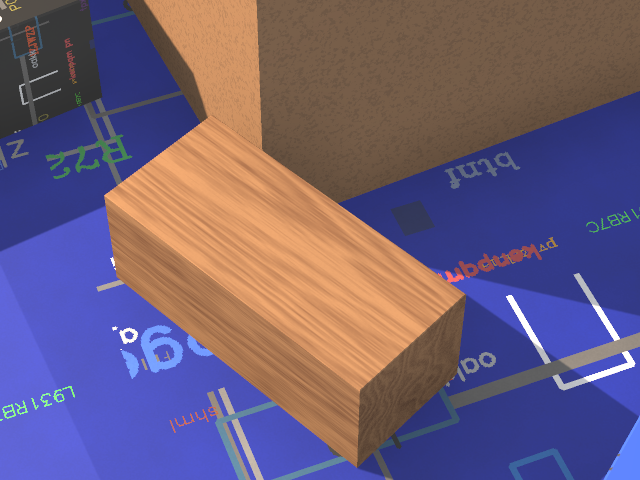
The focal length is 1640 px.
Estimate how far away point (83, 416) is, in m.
0.613
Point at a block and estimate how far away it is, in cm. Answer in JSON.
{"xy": [286, 287], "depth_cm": 58.8}
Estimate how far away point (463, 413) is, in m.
0.615
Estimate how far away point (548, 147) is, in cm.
69.9
